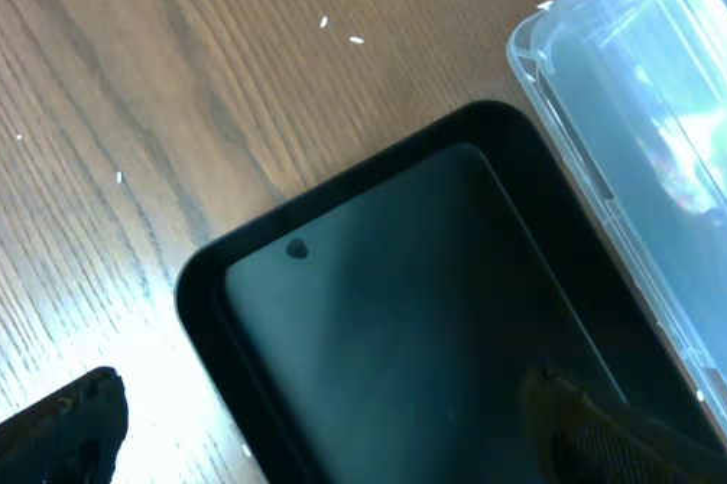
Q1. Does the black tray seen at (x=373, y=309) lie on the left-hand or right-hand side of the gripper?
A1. Confirmed: right.

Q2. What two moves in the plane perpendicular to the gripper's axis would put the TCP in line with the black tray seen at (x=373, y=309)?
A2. Go 2.8 cm right and 7.8 cm down.

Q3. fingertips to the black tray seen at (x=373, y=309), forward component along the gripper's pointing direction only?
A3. 13.3 cm in the pointing direction.

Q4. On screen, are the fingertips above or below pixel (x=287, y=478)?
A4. In the photo, the fingertips are above pixel (x=287, y=478).

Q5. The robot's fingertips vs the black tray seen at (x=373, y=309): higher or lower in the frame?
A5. The robot's fingertips are lower in the frame.

